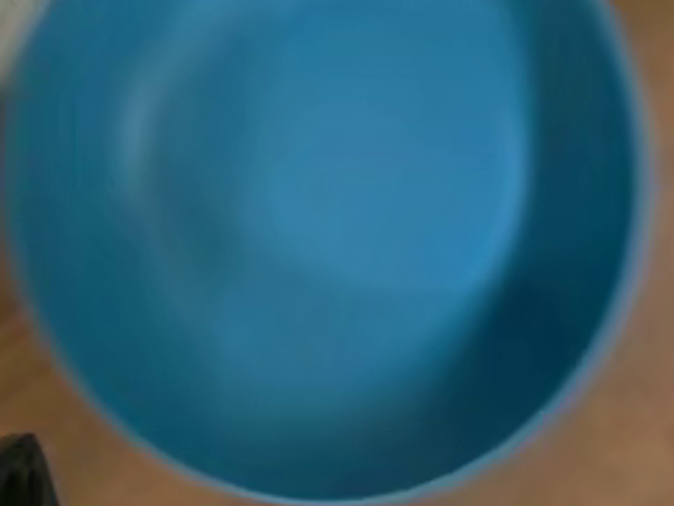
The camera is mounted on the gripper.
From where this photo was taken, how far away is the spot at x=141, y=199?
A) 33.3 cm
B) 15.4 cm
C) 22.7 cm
A) 33.3 cm
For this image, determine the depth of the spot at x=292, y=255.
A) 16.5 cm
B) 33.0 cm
B) 33.0 cm
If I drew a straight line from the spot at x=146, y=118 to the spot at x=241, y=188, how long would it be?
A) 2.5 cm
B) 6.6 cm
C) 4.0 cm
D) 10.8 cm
C) 4.0 cm
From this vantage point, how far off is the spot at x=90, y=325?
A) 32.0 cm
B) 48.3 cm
A) 32.0 cm
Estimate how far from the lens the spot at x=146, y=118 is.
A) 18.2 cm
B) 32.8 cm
B) 32.8 cm
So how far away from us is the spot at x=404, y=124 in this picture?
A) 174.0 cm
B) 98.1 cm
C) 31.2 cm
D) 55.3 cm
C) 31.2 cm
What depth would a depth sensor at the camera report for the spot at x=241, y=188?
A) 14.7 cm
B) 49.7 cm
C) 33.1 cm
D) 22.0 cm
C) 33.1 cm
